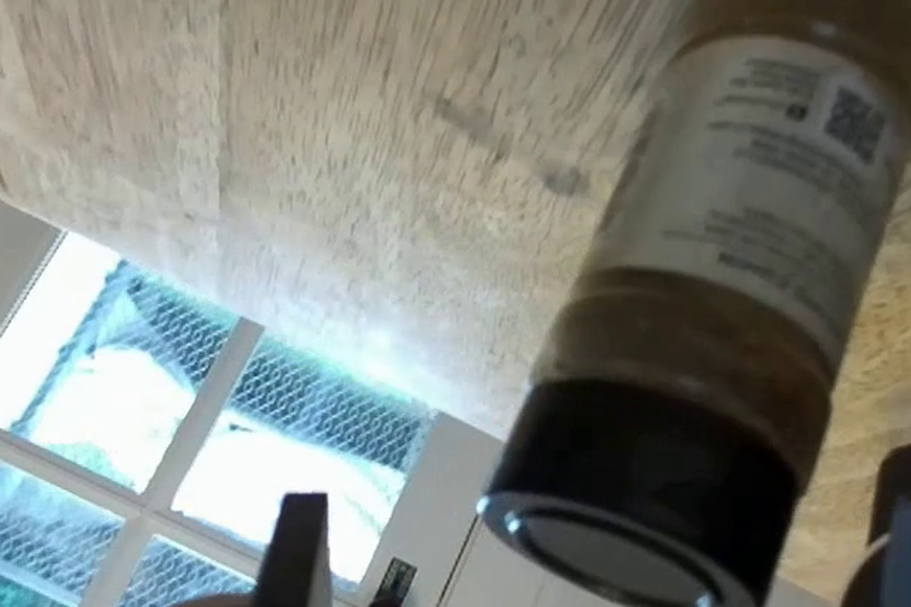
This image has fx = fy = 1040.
> the spice bottle, width
A rough figure will do.
~0.04 m
> Give me the range from the camera to the spice bottle. A rough figure will do.
~0.15 m
> Can you estimate how long the spice bottle is? A rough figure will do.
~0.11 m
